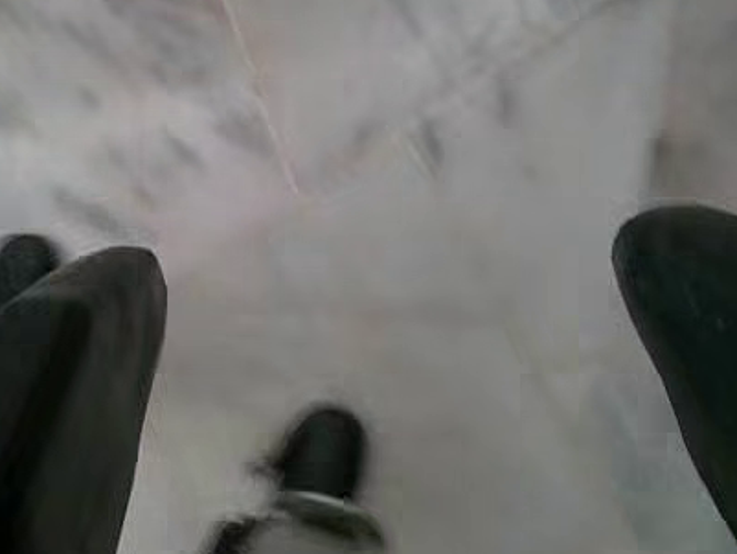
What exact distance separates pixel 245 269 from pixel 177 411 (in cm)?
13.9

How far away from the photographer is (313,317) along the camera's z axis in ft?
2.13

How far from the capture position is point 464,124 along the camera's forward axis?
0.64 metres

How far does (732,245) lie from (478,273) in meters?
0.57

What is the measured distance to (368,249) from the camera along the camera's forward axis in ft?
2.12

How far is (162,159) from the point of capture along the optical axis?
631 millimetres

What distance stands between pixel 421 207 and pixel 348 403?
0.18 m

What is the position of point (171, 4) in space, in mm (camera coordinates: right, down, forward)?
(-174, -241, 621)

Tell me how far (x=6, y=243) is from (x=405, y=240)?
0.35 m

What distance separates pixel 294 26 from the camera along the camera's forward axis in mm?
629

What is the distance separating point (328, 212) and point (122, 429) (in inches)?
22.28

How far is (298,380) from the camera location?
0.65 meters

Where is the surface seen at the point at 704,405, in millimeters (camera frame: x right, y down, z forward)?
(38, 14, 89)

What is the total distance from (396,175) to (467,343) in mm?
157

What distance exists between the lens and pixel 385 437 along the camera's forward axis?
662 millimetres

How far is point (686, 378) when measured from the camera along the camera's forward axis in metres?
0.09

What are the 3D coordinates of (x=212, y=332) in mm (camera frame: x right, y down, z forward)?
(-139, 48, 644)

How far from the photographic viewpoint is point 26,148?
2.049 ft
